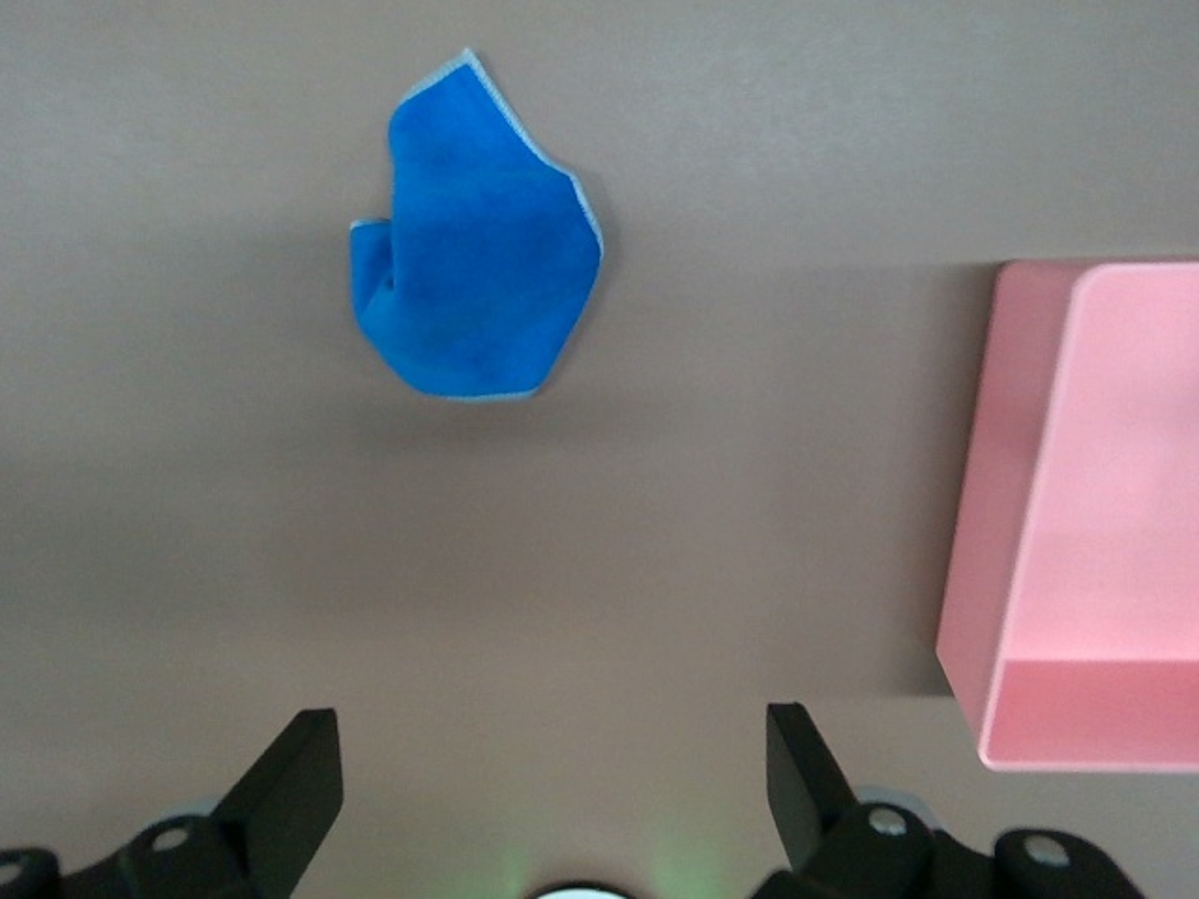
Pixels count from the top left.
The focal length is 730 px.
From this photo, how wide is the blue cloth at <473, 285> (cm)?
15.4
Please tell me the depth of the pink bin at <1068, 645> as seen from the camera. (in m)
0.547
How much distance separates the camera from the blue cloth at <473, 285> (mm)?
437
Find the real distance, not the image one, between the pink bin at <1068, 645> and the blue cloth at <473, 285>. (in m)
0.510
